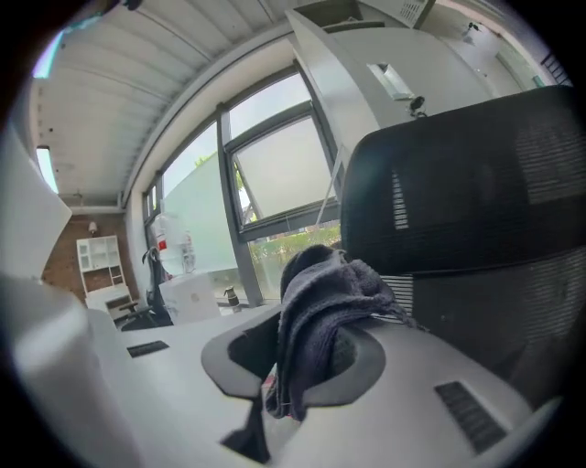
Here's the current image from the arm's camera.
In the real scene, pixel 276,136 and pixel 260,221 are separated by 77.6 centimetres, point to point.
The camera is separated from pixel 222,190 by 114.4 centimetres.
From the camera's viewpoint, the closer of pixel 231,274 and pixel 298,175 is pixel 298,175.
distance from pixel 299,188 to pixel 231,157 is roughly 75.2 centimetres
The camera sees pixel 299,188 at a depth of 109.6 centimetres.
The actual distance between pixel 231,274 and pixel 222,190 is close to 82.7 centimetres.
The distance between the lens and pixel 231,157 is 115.9 centimetres.
